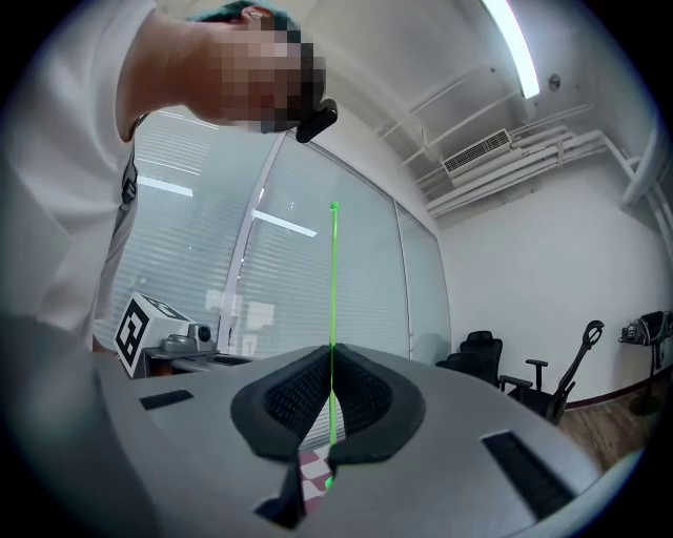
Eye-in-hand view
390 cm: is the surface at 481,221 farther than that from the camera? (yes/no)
No

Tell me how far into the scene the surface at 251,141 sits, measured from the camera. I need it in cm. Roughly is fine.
Around 69 cm

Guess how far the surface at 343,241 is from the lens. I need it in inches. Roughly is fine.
Around 35 in

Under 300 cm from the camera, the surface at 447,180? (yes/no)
Yes

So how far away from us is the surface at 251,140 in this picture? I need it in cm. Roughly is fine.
Around 69 cm

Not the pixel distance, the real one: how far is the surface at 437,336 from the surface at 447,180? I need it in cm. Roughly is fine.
Around 226 cm

